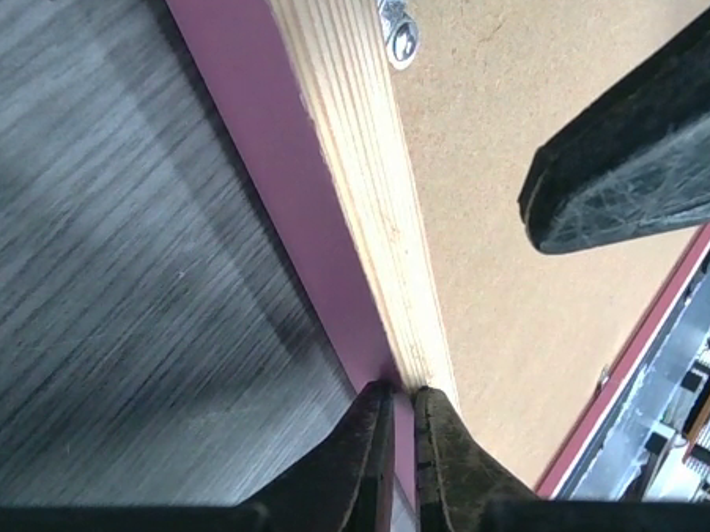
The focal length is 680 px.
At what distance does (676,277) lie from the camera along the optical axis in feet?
1.48

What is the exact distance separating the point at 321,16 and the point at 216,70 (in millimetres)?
17

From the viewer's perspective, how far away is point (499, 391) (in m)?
0.25

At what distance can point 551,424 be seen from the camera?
0.35 m

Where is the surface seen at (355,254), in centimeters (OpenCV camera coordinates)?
(0.0, -0.2, 10.6)

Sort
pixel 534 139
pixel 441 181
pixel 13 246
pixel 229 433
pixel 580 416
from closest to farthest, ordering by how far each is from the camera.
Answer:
pixel 13 246 < pixel 229 433 < pixel 441 181 < pixel 534 139 < pixel 580 416

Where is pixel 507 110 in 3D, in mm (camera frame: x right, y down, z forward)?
(37, -38, 166)

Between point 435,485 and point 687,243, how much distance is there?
43.3 centimetres

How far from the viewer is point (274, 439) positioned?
5.76 inches

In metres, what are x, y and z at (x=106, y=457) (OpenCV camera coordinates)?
(-0.039, 0.030, 0.109)

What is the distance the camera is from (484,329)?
0.21 metres

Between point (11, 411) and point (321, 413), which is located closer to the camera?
point (11, 411)

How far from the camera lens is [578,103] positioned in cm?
19.8

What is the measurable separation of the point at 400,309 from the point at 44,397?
5.8cm

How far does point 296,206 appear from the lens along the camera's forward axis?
0.346ft

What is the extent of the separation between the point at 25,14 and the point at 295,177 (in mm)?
38

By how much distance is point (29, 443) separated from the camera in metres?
0.10

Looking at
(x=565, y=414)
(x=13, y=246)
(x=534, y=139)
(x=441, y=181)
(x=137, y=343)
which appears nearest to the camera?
(x=13, y=246)

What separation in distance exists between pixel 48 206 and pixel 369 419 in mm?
60

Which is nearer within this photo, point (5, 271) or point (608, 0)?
point (5, 271)

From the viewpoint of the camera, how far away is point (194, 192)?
0.10 meters

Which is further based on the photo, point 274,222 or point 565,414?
point 565,414

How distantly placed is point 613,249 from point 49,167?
0.27 metres
